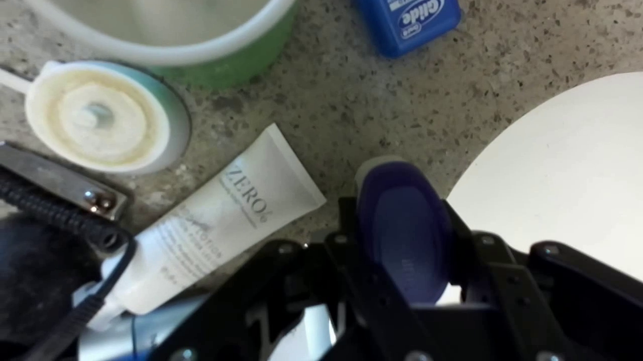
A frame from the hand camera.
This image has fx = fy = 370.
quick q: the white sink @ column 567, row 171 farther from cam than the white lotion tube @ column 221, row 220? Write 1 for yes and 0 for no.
1
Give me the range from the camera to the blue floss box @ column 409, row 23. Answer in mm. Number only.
162
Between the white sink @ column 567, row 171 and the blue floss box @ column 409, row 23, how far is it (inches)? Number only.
5.0
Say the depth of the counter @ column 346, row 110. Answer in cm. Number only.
18.2
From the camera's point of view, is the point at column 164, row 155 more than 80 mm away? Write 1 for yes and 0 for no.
1
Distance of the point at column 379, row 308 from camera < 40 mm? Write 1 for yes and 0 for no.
0
